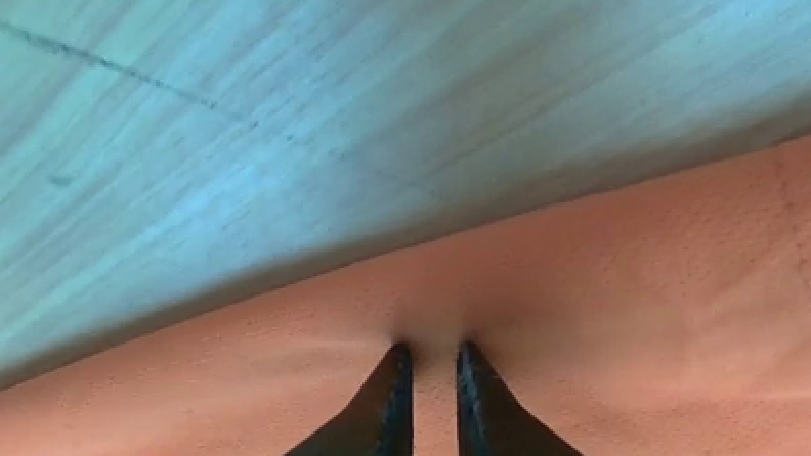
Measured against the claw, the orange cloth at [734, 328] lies right.
